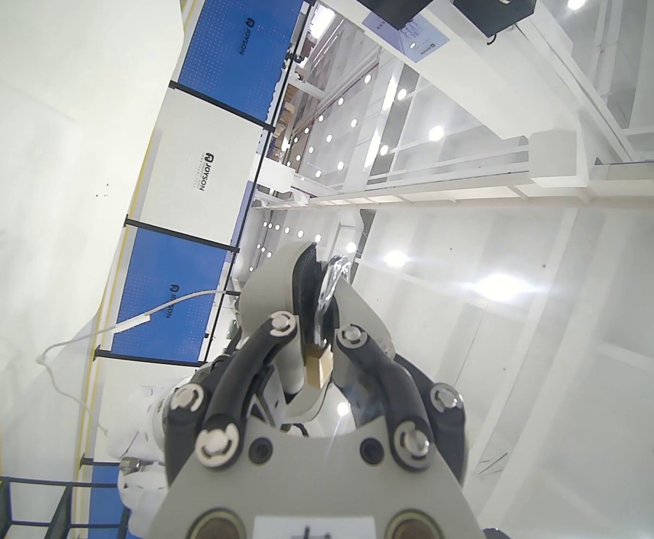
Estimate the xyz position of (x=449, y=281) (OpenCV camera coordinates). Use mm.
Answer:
(3173, 306, 6811)

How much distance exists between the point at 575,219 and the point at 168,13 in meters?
6.233

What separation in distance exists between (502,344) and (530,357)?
2.250 feet

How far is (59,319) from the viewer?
34.7cm

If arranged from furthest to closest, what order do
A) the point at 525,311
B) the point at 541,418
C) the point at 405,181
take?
1. the point at 405,181
2. the point at 525,311
3. the point at 541,418

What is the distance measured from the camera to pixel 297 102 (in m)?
10.425

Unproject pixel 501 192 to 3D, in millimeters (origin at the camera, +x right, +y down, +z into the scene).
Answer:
(3654, -1605, 5417)

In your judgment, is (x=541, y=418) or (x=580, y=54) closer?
(x=580, y=54)

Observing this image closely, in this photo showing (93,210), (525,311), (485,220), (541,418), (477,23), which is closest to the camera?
(93,210)

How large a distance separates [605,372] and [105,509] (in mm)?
7429

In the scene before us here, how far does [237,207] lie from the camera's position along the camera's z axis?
9.553 ft

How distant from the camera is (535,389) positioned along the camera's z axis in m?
4.593

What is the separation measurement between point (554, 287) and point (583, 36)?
151.61 inches

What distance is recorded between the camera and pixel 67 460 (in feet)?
8.144

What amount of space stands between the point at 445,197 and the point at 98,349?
745.7cm

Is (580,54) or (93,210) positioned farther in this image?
(580,54)

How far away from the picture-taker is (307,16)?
101.97 inches

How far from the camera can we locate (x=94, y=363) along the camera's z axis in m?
2.765

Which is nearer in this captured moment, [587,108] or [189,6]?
[189,6]

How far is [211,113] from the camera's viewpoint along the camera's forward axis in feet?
8.443

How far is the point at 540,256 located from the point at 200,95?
20.337 ft

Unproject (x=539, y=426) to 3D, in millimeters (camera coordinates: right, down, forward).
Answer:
(3753, 2779, 4384)

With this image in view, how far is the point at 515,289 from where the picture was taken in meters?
5.385
